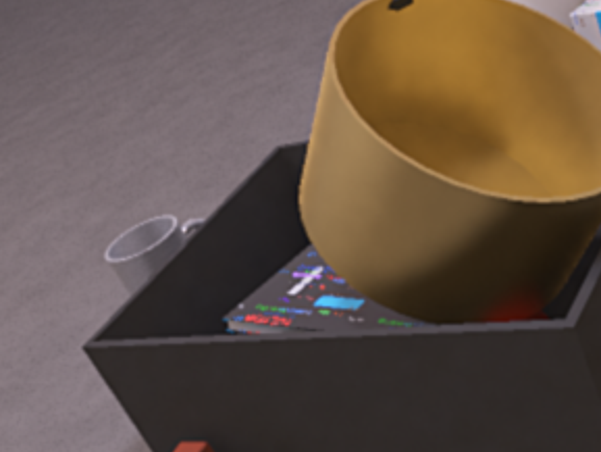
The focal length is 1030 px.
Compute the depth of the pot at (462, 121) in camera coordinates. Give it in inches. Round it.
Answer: 30
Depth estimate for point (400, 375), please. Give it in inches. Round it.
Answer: 24
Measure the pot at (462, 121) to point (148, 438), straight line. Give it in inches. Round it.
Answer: 14
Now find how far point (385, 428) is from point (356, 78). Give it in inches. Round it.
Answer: 9
